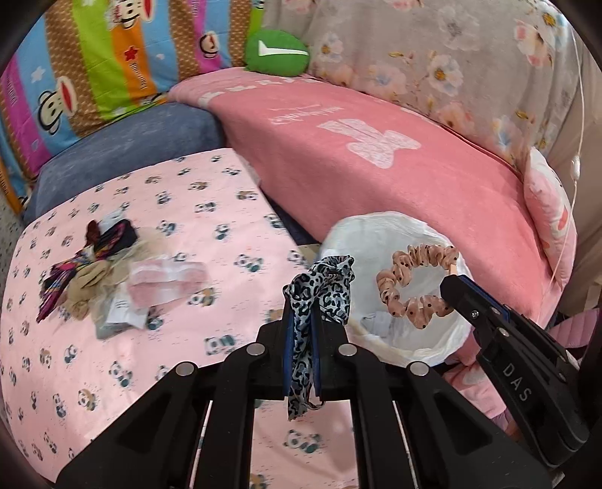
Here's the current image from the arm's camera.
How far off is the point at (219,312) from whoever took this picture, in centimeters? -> 25.5 cm.
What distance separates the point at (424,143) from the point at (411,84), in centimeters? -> 43.3 cm.
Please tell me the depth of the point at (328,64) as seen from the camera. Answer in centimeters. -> 92.6 cm.
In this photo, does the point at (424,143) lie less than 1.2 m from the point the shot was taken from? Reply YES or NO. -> YES.
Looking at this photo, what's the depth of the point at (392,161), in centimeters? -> 46.9 cm.
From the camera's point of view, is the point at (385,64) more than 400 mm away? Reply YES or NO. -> YES.
